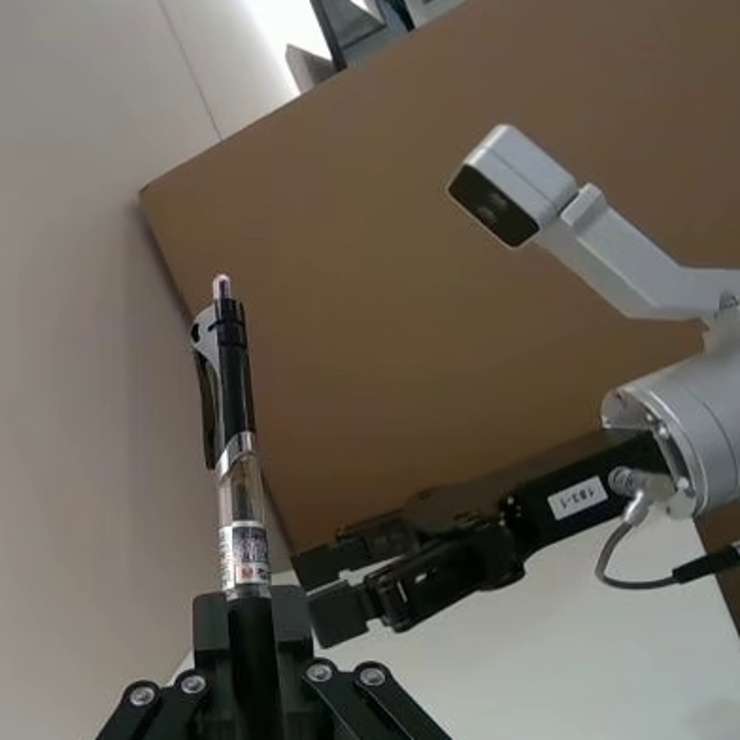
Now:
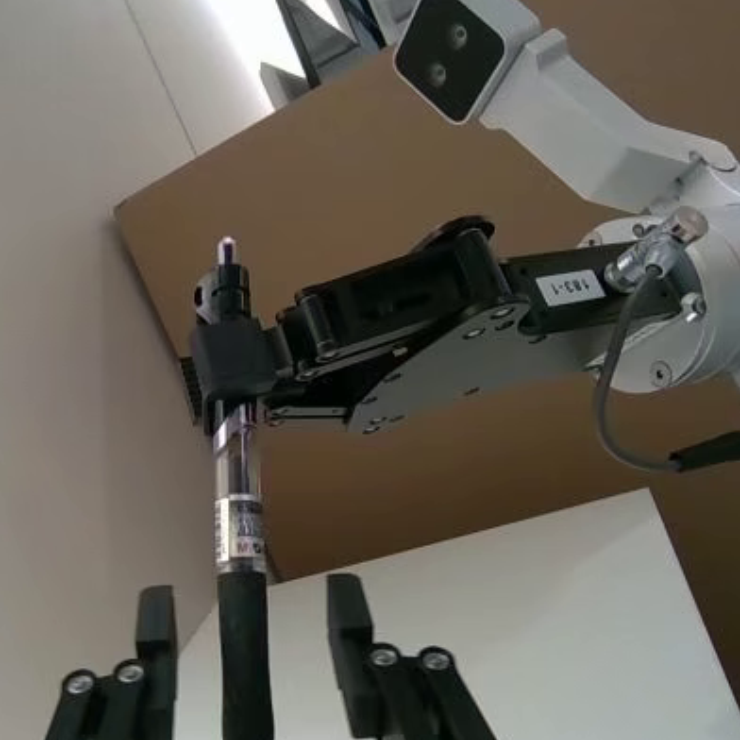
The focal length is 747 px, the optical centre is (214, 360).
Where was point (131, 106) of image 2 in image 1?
[155, 90]
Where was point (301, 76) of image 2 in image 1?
[327, 58]
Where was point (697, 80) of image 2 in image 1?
[735, 63]
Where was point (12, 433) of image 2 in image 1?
[37, 417]
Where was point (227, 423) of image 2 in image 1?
moved
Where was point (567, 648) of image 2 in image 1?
[588, 639]
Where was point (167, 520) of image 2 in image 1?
[189, 504]
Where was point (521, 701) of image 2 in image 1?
[542, 691]
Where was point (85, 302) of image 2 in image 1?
[109, 288]
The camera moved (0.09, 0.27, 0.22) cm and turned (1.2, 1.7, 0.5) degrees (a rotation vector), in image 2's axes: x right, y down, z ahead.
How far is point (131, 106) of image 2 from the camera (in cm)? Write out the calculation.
Same point in image 1: (155, 90)
Lens distortion: small
Without the rotation = (155, 90) rotated by (-1.2, -1.7, -0.5) degrees = (131, 107)
Parallax in y = 107 − 106 = 1 px, too small to triangulate
Depth ≈ 120.9 cm
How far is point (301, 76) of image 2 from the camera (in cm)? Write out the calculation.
Same point in image 1: (327, 58)
Lens distortion: small
Without the rotation = (327, 58) rotated by (-1.2, -1.7, -0.5) degrees = (301, 76)
Parallax in x = 301 − 301 = 0 px, too small to triangulate
Depth ≈ 211.4 cm
